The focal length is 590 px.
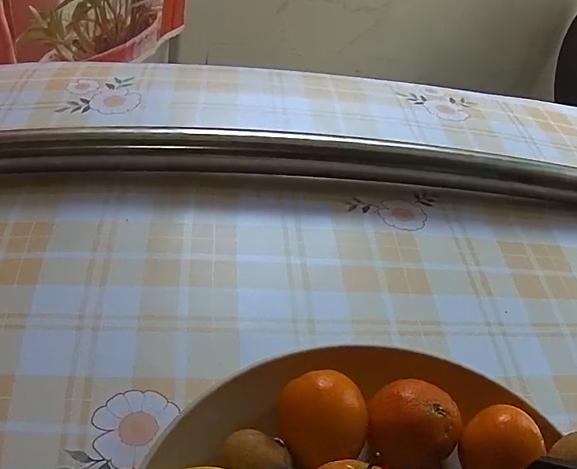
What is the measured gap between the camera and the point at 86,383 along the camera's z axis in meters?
0.248

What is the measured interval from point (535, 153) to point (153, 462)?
0.395 meters

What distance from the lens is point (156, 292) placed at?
0.293 meters

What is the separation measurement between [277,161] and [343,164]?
41 mm

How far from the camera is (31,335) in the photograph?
10.36 inches

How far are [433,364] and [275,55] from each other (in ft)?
4.429

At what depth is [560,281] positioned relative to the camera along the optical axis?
13.41 inches

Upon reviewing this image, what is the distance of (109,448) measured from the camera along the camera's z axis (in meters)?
0.226

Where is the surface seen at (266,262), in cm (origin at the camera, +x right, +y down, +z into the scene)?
(-1.2, 1.5, 31.9)

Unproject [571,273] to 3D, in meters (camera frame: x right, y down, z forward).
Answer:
(0.182, 0.020, 0.349)

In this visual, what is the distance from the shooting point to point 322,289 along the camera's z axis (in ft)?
1.015

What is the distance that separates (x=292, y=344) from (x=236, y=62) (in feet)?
4.332

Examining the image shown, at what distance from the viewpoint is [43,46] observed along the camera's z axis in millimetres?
884

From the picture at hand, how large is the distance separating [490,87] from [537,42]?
195 millimetres

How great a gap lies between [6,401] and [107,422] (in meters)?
0.050

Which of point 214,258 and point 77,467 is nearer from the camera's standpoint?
point 77,467

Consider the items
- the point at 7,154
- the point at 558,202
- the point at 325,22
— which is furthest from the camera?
the point at 325,22

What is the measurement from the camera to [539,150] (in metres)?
0.463

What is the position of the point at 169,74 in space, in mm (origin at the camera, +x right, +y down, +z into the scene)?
(-99, -135, 473)

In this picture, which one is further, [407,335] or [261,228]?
[261,228]

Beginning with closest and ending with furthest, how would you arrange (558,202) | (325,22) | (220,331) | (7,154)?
(220,331)
(7,154)
(558,202)
(325,22)

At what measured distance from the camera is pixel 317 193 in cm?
36.9
